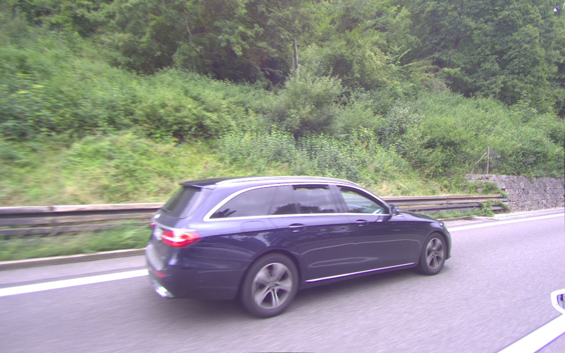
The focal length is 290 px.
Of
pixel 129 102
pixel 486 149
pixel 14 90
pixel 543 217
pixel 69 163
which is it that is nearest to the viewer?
pixel 69 163

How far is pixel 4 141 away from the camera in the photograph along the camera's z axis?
23.3 ft

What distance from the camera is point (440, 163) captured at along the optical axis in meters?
15.0

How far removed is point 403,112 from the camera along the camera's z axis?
16005 mm

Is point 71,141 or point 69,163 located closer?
point 69,163

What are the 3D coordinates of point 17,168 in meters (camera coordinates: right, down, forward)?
(-6.28, -0.24, 6.81)

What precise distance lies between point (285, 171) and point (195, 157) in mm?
3185

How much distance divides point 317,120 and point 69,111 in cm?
995

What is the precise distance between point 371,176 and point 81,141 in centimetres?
1051

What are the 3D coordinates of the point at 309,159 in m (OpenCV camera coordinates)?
(1.00, -0.75, 11.86)

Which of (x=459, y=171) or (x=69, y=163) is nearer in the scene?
(x=69, y=163)

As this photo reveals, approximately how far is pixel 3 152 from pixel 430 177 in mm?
15780

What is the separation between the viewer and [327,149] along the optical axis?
12.5 metres

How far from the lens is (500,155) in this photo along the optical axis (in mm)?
14517

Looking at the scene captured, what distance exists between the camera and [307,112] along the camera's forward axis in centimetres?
1241

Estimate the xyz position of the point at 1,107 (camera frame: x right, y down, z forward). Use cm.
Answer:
(-757, -184, 775)

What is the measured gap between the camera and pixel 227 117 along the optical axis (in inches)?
462

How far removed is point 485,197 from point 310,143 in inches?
315

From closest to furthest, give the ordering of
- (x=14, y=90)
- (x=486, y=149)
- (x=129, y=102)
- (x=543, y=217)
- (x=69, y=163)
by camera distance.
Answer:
1. (x=69, y=163)
2. (x=14, y=90)
3. (x=129, y=102)
4. (x=543, y=217)
5. (x=486, y=149)

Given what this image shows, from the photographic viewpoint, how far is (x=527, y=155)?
52.5 ft

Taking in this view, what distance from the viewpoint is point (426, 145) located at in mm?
15625

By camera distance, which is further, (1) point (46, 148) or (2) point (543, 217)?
(2) point (543, 217)

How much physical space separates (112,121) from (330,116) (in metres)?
9.10
